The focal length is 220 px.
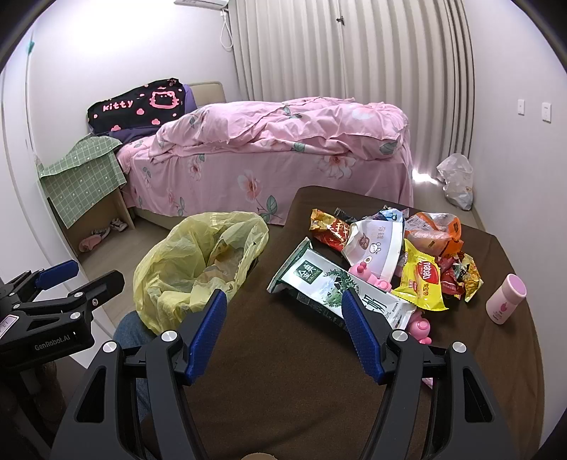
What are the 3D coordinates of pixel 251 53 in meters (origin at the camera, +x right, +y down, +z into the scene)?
(-0.403, -2.281, 1.974)

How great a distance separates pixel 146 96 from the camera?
137.9cm

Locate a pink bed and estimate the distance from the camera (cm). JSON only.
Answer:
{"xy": [276, 156], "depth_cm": 63.1}

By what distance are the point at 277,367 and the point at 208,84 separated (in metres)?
2.73

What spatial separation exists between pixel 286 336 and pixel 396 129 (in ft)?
1.57

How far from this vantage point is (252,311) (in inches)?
10.01

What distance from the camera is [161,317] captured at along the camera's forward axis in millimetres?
281

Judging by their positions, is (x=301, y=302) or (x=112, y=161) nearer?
(x=301, y=302)

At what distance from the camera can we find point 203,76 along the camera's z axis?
6.297 ft

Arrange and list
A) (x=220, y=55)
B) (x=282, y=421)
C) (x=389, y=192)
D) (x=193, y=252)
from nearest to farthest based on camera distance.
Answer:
(x=282, y=421) < (x=193, y=252) < (x=389, y=192) < (x=220, y=55)

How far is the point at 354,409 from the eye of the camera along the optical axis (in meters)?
0.15

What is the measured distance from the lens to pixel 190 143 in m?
0.80

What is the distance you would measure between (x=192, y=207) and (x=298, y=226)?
0.79 meters

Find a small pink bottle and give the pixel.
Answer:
(505, 299)

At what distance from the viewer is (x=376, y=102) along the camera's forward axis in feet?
5.75

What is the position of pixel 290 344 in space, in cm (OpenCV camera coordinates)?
(0.7, 11.6, 21.8)

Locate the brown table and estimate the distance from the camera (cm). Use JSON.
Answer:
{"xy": [284, 372], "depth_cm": 19.1}

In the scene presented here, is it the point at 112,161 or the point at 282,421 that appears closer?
the point at 282,421

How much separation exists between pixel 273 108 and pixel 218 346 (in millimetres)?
832

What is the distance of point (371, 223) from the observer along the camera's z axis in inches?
12.66

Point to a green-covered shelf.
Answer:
[85,180]

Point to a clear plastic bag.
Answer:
(457, 180)
